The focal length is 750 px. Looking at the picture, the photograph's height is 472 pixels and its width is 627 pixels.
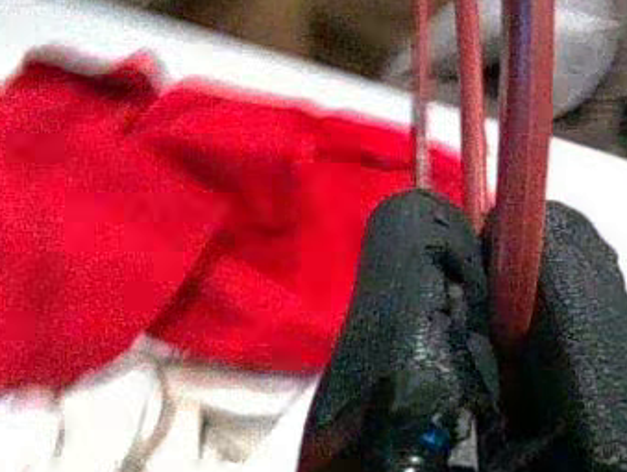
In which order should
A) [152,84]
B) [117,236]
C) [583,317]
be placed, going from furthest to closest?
1. [152,84]
2. [117,236]
3. [583,317]

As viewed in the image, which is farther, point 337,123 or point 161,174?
point 337,123

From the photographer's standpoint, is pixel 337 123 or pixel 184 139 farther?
pixel 337 123

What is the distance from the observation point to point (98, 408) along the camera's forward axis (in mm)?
270

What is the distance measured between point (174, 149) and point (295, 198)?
0.058m

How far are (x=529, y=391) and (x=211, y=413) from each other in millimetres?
258

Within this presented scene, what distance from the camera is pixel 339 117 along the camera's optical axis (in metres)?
0.488

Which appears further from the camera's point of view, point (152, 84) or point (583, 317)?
point (152, 84)

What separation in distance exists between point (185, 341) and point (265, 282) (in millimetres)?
41

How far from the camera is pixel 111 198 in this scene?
31.0cm

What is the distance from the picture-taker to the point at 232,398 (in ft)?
1.040

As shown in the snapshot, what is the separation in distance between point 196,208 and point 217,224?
12mm

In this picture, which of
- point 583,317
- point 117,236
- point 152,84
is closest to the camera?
point 583,317

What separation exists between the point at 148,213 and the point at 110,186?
0.063ft

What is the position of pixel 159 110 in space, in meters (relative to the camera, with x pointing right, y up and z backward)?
(-0.074, 0.062, -0.376)

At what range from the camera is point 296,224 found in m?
0.358

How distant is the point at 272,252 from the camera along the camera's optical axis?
1.138 feet

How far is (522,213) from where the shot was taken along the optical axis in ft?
0.223

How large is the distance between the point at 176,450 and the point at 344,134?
0.241 metres

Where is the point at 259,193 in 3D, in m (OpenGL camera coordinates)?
(-0.023, 0.020, -0.344)

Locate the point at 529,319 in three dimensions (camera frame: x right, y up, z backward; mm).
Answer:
(21, -8, -71)

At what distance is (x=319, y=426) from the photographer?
67 mm

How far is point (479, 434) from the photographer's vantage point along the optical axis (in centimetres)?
6.2
